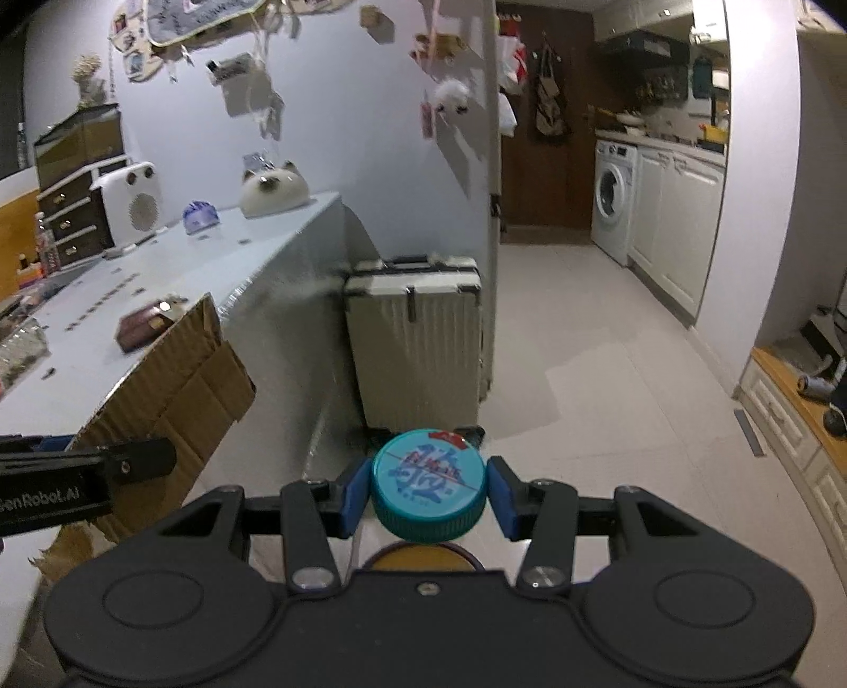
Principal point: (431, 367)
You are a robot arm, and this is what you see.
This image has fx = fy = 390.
Along the camera axes (x right, y down, z forward), how far is the teal jar lid from the camera in each direction? Give signed values in centimetres.
Answer: (-0.1, 3.7, 12.2)
